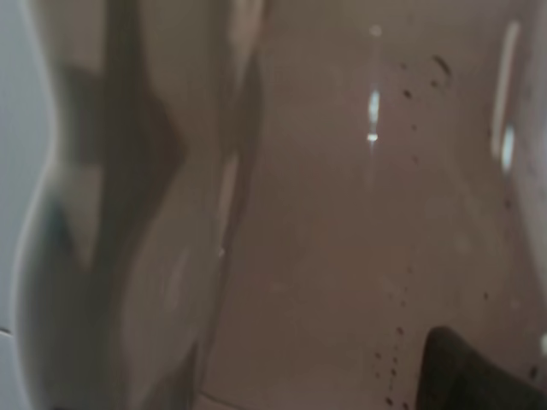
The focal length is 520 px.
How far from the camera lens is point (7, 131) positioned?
0.341 metres

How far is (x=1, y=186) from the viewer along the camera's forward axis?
1.132 ft

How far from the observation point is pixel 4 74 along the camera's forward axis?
336 millimetres
